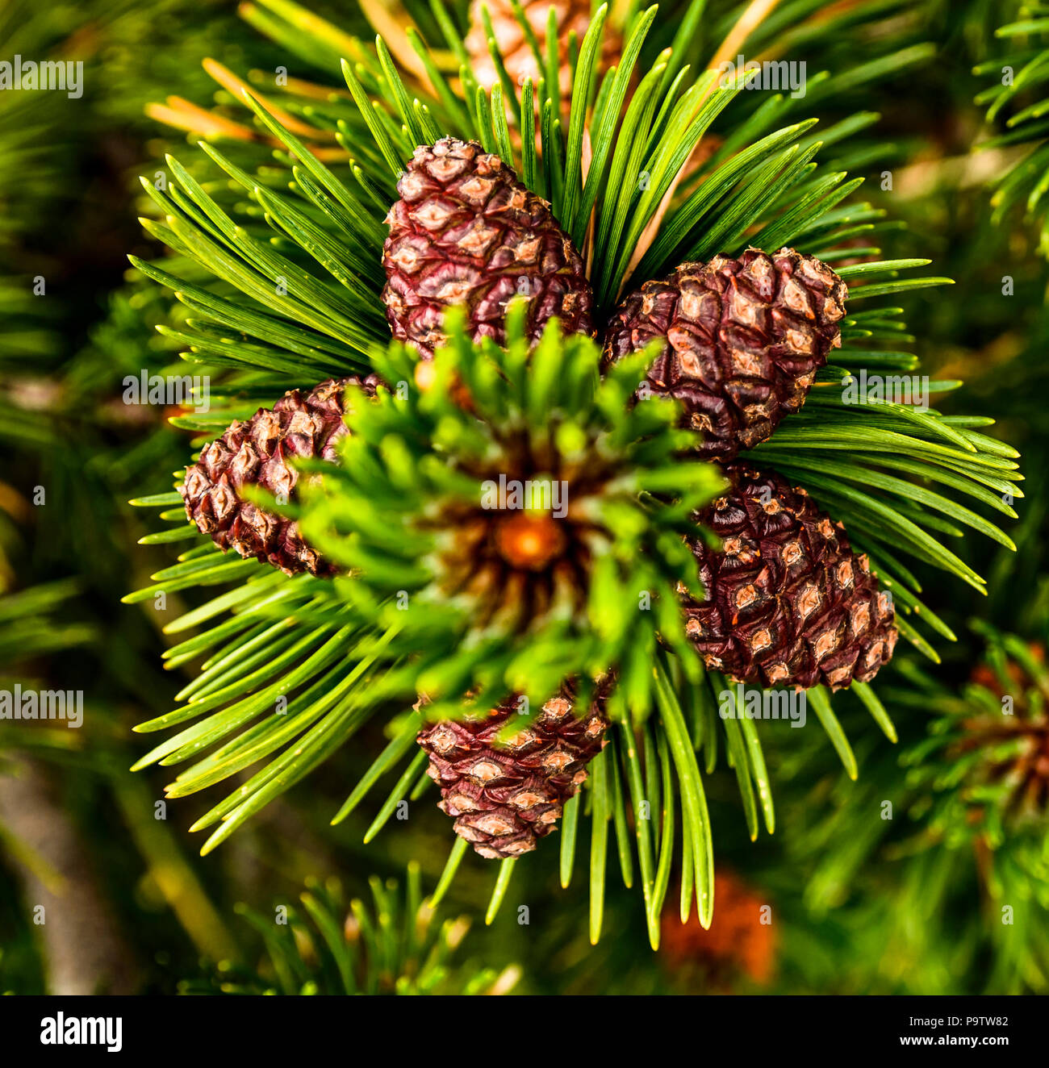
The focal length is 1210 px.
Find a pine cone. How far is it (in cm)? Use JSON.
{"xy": [735, 341], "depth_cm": 17.9}
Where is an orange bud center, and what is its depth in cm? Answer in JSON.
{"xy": [528, 540], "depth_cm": 16.3}
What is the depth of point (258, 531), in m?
0.187
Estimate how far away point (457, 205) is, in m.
0.176
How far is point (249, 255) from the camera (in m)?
0.188
